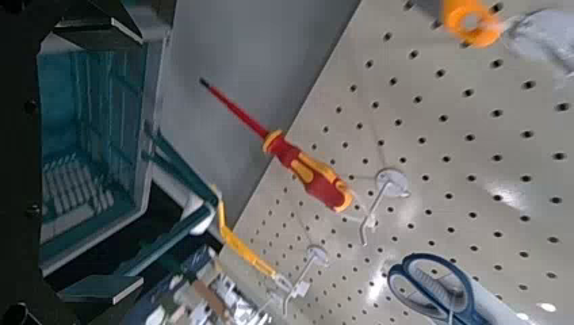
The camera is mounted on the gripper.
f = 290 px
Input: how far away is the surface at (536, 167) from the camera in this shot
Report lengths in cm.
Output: 24.9
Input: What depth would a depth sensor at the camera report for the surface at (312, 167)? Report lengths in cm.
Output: 27.3
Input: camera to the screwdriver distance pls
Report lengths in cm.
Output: 28.4
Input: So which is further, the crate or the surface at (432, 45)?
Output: crate
